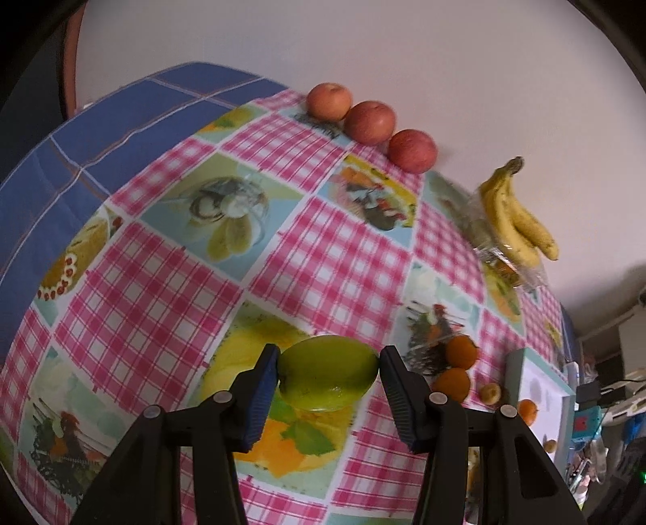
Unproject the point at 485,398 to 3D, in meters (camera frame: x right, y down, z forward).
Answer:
(0.175, 0.127, 0.210)

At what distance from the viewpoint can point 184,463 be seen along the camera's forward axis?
110mm

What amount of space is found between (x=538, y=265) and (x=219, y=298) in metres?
0.46

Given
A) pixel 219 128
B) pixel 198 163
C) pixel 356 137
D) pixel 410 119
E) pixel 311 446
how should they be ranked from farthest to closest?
pixel 410 119, pixel 356 137, pixel 219 128, pixel 198 163, pixel 311 446

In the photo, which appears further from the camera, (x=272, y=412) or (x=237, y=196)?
(x=237, y=196)

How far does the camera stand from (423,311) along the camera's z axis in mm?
237

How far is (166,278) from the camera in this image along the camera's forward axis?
0.16 m

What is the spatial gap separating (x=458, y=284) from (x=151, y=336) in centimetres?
31.4

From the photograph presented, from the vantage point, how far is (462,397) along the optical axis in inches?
7.12

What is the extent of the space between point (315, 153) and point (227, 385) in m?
0.27

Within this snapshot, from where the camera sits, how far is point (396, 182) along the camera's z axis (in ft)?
1.05

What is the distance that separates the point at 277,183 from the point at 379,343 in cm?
18.3

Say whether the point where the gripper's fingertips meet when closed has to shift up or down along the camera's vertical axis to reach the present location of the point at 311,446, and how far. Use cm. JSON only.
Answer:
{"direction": "down", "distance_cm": 7.9}

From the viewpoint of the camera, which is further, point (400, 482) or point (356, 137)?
point (356, 137)

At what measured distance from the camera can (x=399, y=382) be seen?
3.29 inches

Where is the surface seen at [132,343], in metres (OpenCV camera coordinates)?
(-0.135, 0.042, 0.129)

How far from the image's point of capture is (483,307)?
27.4 centimetres

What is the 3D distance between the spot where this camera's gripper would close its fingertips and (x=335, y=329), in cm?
6.4

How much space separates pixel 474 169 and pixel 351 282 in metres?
0.37

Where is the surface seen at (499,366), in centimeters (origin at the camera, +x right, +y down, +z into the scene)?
(22.3, 10.7, 25.1)

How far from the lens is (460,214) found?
36.6 centimetres

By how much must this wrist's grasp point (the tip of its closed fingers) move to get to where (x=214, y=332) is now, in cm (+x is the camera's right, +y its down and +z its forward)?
(-7.8, -0.1, 2.8)

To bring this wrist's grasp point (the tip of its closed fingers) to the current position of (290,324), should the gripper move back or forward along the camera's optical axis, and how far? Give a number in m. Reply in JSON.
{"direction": "forward", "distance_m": 0.052}

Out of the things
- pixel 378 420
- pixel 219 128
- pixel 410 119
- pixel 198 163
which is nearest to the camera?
pixel 378 420

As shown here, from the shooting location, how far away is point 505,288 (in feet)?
1.06

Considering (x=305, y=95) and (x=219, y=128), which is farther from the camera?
(x=305, y=95)

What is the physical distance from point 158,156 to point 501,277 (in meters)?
0.51
